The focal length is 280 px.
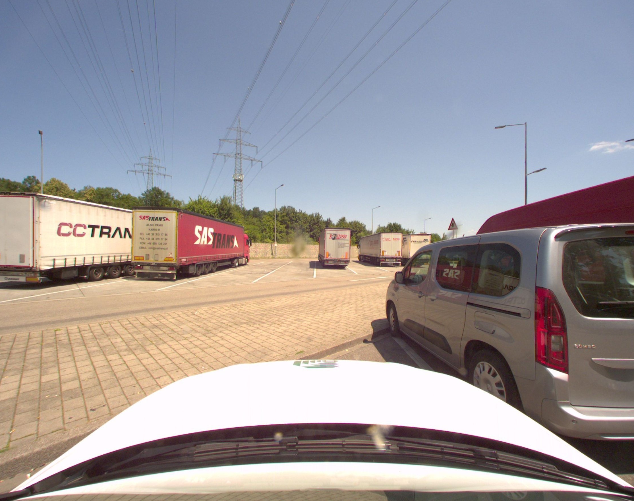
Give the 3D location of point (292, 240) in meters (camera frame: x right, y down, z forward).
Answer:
(-4.94, -1.96, 54.88)

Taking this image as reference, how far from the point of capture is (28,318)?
652cm

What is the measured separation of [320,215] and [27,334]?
5948 cm

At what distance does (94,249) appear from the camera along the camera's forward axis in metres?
14.2

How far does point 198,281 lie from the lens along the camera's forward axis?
1519 cm

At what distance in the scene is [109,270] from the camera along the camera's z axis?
15342 mm

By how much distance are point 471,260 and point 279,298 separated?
20.9 feet

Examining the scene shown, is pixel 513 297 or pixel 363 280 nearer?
pixel 513 297

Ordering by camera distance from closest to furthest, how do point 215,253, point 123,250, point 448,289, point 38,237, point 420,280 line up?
point 448,289
point 420,280
point 38,237
point 123,250
point 215,253

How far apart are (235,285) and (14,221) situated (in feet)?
30.5

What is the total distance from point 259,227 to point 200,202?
1217 centimetres

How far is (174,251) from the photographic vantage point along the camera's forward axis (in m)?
14.6

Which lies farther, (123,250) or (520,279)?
(123,250)

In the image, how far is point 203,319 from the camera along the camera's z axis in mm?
5916

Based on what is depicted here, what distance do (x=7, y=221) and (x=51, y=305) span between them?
233 inches

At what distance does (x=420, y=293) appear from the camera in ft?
12.7

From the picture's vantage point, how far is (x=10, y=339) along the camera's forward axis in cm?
435

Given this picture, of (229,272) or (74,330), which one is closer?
(74,330)

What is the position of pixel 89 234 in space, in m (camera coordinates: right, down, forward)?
(-11.57, -0.82, 13.76)

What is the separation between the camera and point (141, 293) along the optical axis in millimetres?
11443

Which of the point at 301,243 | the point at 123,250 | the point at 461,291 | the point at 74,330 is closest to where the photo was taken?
the point at 461,291

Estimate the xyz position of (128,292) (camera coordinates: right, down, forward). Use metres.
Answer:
(-7.94, 1.76, 11.43)

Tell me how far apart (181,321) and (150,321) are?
0.61 meters
